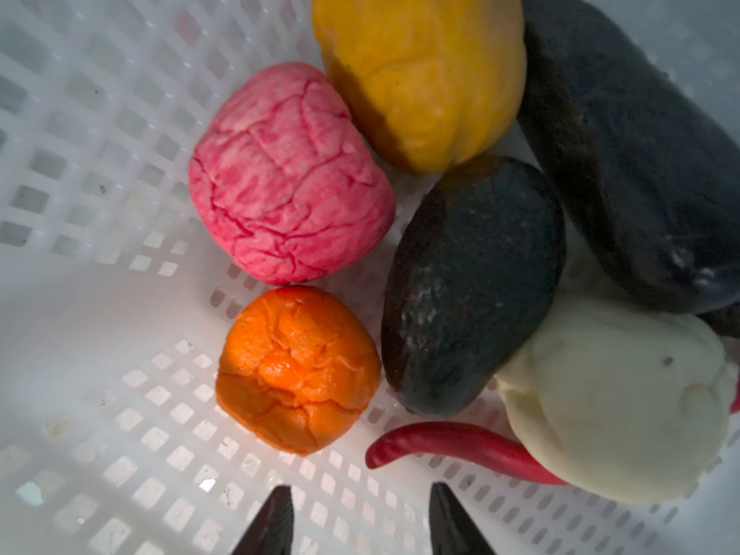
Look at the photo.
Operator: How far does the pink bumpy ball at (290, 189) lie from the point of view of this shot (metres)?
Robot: 0.098 m
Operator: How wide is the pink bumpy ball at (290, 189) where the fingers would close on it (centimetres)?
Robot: 5.6 cm
